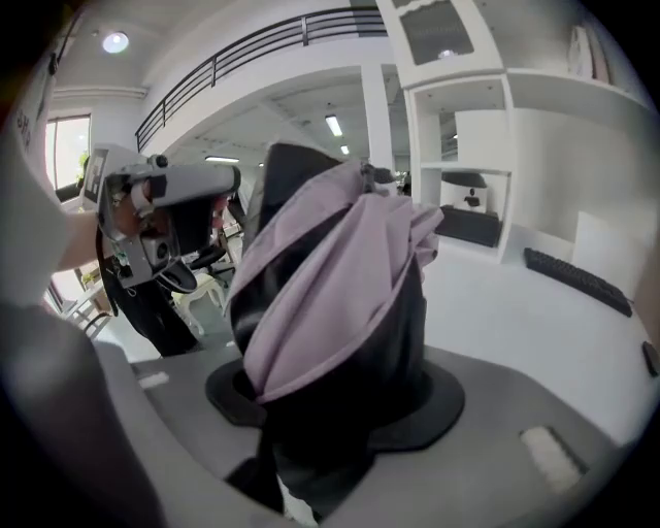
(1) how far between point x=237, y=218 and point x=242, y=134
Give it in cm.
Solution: 313.7cm.
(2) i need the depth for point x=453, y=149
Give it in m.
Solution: 3.785m.
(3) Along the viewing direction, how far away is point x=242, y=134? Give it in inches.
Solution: 102.4in.
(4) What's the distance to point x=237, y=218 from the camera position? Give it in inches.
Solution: 43.3in.
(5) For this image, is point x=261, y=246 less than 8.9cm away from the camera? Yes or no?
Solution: Yes.
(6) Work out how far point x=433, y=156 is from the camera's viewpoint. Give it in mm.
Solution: 440mm.
